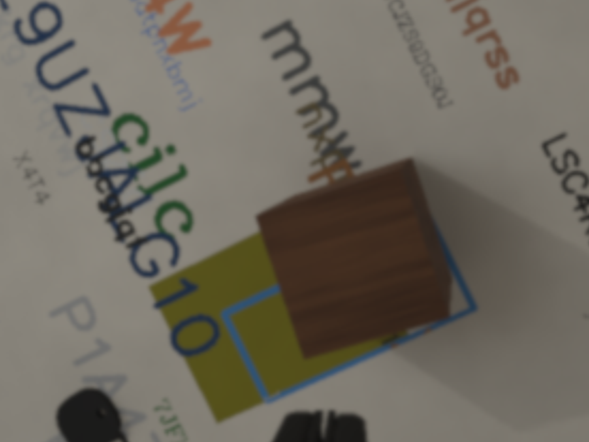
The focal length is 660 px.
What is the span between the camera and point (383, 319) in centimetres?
20.9

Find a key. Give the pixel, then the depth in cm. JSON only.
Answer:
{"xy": [82, 425], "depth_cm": 29.8}

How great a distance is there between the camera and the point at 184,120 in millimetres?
267

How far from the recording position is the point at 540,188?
0.775ft

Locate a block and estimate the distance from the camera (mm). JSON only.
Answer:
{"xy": [357, 259], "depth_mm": 208}

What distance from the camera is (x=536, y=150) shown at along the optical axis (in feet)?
0.768

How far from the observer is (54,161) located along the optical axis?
0.932ft

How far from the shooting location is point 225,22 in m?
0.256
